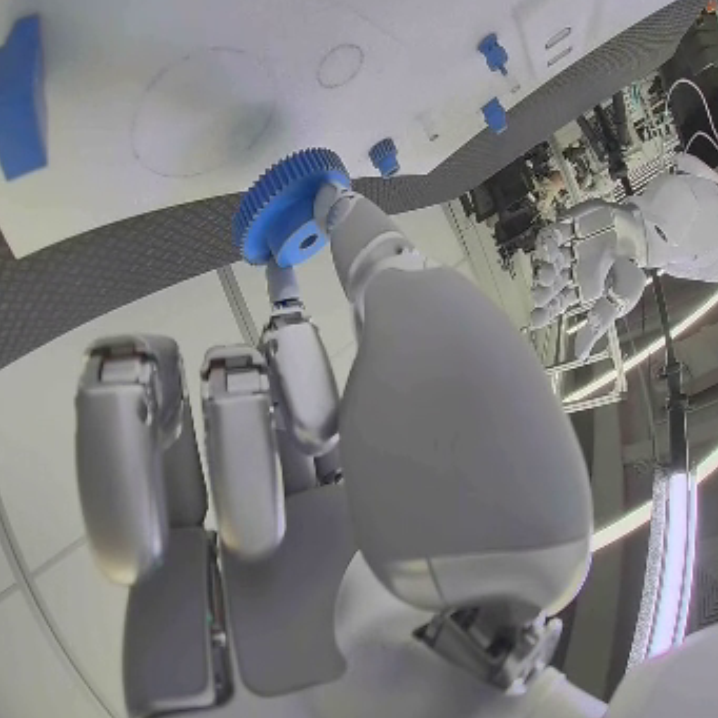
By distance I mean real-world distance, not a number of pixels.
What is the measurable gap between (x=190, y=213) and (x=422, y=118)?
188 mm

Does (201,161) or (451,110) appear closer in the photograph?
(201,161)

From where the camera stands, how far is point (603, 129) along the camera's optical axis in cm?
48.8

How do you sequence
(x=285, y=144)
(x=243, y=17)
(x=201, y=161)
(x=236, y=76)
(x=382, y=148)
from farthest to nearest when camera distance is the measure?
(x=382, y=148) → (x=285, y=144) → (x=201, y=161) → (x=236, y=76) → (x=243, y=17)

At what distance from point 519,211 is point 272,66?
2.072 meters

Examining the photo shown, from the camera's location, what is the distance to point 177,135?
0.295 ft

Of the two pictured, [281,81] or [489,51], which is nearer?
[281,81]

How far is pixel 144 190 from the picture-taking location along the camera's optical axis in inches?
4.22

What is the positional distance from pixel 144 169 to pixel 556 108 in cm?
53.3

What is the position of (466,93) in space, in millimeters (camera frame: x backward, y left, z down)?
(-179, -88, -171)

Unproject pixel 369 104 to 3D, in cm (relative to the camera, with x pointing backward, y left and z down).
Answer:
(-14.4, -0.6, -12.3)

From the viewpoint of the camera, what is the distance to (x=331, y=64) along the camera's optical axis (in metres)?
0.099

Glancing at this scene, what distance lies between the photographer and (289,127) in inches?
5.15

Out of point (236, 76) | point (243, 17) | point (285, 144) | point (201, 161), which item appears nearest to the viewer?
point (243, 17)

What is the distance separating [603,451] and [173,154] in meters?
3.129

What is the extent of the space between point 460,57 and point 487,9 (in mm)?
38

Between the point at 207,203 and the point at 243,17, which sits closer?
the point at 243,17

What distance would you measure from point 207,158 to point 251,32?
2.61 inches

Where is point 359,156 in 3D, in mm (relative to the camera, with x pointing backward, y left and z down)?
(-208, 0, -132)

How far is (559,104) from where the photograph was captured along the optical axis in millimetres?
300

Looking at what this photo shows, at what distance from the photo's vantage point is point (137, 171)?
9.3 centimetres

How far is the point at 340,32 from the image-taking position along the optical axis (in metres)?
0.083

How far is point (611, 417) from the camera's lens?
82.95 inches
